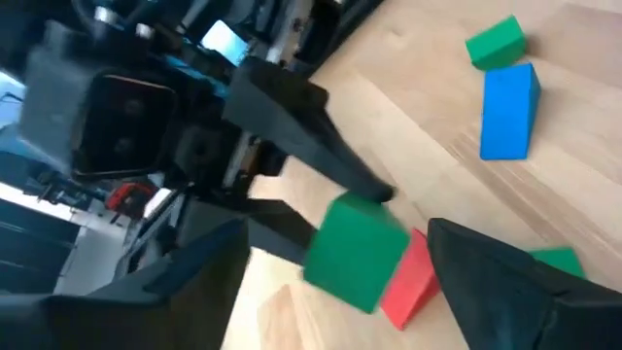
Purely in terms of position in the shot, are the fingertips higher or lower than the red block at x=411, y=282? higher
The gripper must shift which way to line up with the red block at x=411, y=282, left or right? right
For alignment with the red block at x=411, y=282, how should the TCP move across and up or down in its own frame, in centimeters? right: 5.3 cm, down: 7.7 cm
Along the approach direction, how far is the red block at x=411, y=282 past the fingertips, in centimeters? approximately 7.2 cm
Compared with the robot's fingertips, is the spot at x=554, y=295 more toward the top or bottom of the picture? bottom
